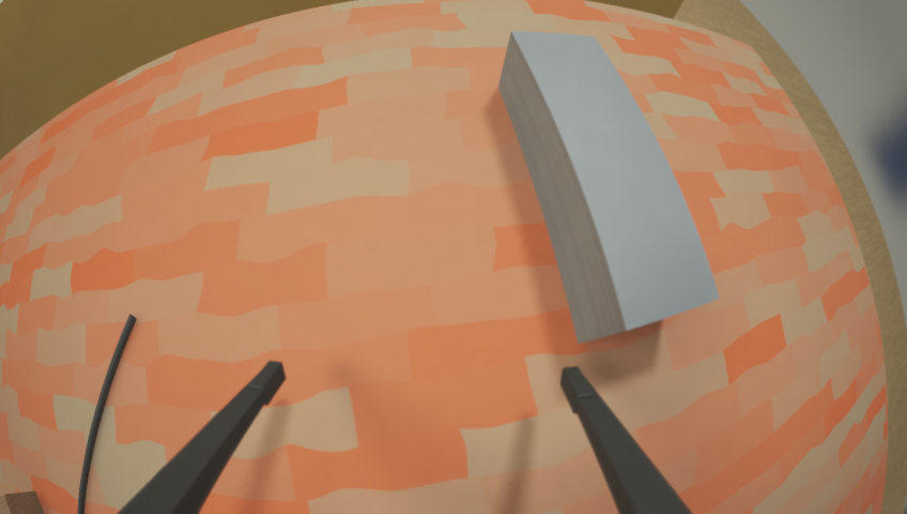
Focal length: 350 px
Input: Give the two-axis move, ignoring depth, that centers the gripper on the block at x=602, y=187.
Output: Right: 67 mm, up: 60 mm
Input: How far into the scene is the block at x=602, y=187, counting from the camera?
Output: 121 mm
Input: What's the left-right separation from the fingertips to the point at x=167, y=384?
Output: Left: 124 mm
